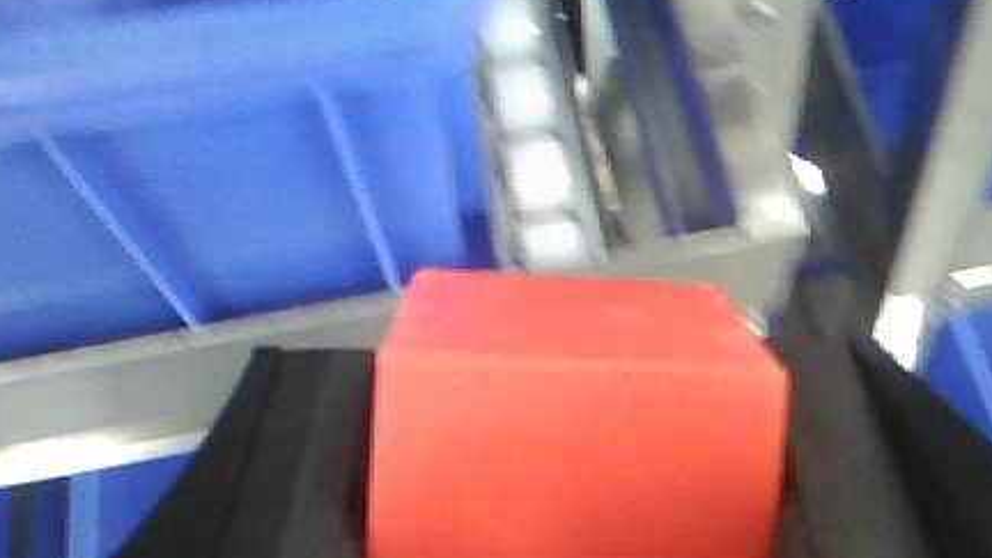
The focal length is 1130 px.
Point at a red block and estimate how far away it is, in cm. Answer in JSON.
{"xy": [579, 432], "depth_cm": 9.1}
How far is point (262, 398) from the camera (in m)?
0.100
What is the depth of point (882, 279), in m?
0.541
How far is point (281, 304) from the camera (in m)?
0.395
